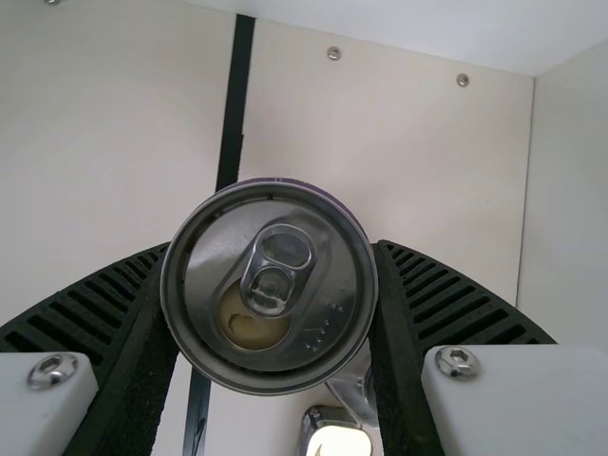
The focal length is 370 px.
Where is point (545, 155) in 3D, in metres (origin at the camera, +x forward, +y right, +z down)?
(0.377, 0.246, -0.074)

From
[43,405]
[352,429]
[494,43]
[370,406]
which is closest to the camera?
[43,405]

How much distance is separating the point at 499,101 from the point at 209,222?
40.1cm

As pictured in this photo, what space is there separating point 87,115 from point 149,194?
0.285 feet

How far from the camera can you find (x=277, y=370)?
9.3cm

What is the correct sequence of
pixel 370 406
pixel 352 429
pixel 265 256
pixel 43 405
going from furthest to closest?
pixel 352 429 > pixel 370 406 > pixel 265 256 > pixel 43 405

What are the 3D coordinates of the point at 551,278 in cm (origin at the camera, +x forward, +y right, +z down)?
(35.4, 23.6, 4.9)

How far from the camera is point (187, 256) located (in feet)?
0.309

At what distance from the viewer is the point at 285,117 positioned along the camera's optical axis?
0.354 meters

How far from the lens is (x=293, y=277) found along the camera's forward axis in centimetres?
9.2

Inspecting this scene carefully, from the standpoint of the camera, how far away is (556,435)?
0.052 m

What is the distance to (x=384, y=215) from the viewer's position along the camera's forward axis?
367mm

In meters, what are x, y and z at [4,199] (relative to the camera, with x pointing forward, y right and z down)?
(0.312, -0.254, -0.023)

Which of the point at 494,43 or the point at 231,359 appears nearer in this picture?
the point at 231,359

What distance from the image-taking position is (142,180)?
330 mm

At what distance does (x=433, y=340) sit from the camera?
76 mm

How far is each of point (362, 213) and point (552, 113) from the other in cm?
22.1

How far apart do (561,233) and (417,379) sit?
35.8cm

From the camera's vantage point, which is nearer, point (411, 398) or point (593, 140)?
point (411, 398)

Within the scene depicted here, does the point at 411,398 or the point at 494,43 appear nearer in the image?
the point at 411,398

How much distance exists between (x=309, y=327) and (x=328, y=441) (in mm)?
259

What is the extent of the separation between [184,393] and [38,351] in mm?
291

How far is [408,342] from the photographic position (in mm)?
77
